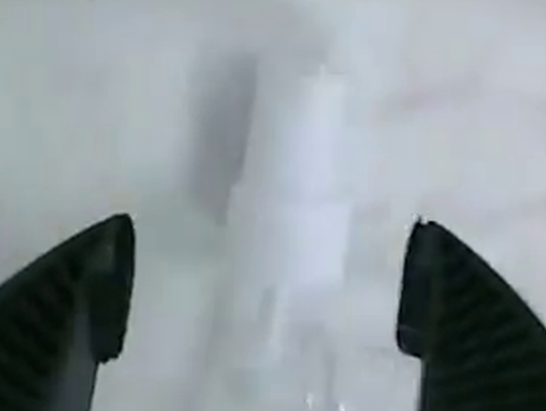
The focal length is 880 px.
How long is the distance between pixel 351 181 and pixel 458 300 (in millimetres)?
57

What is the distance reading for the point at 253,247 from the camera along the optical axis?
0.176 meters

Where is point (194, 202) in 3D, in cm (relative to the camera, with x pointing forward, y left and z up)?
(17.2, 1.5, 0.1)

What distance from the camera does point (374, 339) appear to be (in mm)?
184

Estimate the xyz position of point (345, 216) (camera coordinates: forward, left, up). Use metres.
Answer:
(0.174, -0.014, -0.002)

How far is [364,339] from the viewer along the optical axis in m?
0.185

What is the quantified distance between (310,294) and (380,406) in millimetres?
30

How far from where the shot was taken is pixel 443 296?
119 mm

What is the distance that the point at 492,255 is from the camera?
17.7 cm

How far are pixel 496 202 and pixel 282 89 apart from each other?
0.047 metres

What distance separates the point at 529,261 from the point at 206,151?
0.067 meters

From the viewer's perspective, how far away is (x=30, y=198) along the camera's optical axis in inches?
6.87

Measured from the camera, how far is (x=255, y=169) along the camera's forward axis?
170 mm

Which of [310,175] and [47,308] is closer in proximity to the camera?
[47,308]

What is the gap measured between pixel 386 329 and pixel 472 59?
5.7 centimetres

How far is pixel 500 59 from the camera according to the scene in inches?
6.45

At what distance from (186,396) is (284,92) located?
2.75 inches

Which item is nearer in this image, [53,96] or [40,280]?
[40,280]

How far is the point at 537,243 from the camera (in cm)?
17.6

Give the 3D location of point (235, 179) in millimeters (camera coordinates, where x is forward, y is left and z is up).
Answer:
(170, 7, 5)

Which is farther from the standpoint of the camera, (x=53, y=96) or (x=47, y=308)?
(x=53, y=96)
